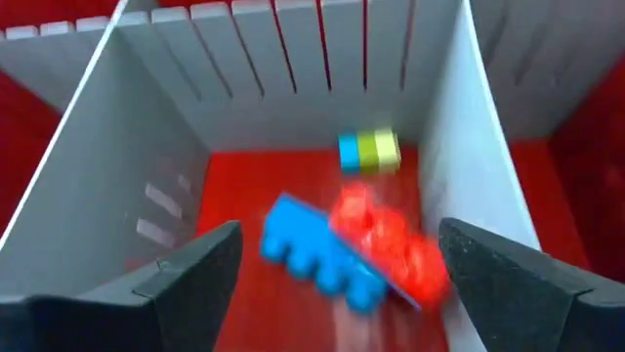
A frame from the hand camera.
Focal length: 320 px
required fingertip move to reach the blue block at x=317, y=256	1 cm left / 10 cm down / 13 cm forward.
